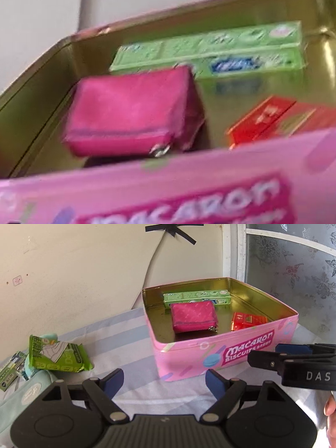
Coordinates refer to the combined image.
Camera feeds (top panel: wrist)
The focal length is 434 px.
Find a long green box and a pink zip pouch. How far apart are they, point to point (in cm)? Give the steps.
Long green box: at (215, 55), depth ≈ 39.8 cm
Pink zip pouch: at (134, 111), depth ≈ 32.2 cm
Difference in the image plane ≈ 9.6 cm
Depth difference = 39.8 - 32.2 = 7.6 cm
Total distance = √(difference in the image plane² + depth difference²) = √(9.6² + 7.6²) = 12.2 cm
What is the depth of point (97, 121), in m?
0.331
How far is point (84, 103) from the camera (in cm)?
34.7
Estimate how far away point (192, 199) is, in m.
0.196
